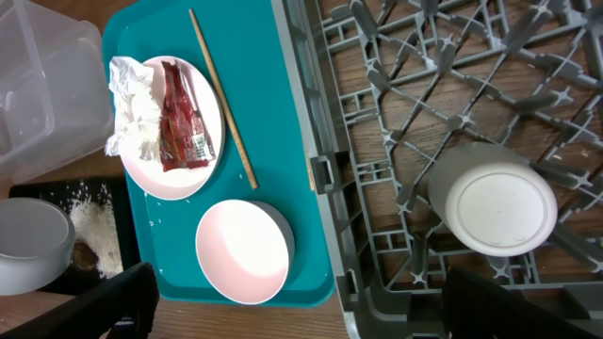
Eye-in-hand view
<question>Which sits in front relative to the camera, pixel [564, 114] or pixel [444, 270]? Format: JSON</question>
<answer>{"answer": "pixel [564, 114]"}</answer>
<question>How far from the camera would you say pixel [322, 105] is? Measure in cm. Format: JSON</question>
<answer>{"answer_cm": 26.5}</answer>
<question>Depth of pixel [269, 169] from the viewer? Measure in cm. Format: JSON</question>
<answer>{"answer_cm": 36.3}</answer>
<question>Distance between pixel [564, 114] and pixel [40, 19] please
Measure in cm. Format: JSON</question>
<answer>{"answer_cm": 57.9}</answer>
